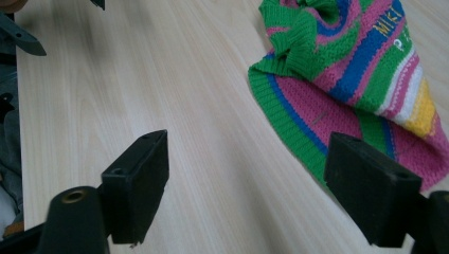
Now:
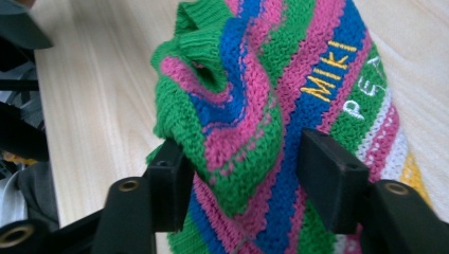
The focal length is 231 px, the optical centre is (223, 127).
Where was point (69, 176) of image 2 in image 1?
[33, 125]
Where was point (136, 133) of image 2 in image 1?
[87, 101]
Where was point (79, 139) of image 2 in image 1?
[45, 101]
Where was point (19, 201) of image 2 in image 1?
out of view
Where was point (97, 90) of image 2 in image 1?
[64, 69]
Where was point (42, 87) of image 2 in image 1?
[19, 60]
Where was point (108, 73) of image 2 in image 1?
[74, 58]
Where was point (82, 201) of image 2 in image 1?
[40, 142]
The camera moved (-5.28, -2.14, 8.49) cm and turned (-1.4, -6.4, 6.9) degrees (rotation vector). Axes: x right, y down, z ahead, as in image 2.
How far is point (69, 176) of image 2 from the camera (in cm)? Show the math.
In image 1: (33, 125)
Lens distortion: small
Without the rotation = (33, 125) rotated by (1.4, 6.4, -6.9) degrees = (74, 139)
Shift in y = 139 - 176 = -37 px
Pixels from centre = 139 - 127 = 12 px
Depth = (focal length × move down - pixels from centre × move ahead) / shift = (231 × (-2.14) - 12 × 8.49) / (-37) = (-494.34 - 101.88) / (-37) = -596.22 / (-37) = 16.1 cm
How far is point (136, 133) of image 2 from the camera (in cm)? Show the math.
In image 1: (87, 101)
Lens distortion: small
Without the rotation = (87, 101) rotated by (1.4, 6.4, -6.9) degrees = (117, 111)
Shift in y = 111 - 133 = -22 px
Pixels from centre = 111 - 127 = -16 px
Depth = (focal length × move down - pixels from centre × move ahead) / shift = (231 × (-2.14) - (-16) × 8.49) / (-22) = (-494.34 - (-135.84)) / (-22) = -358.5 / (-22) = 16.3 cm
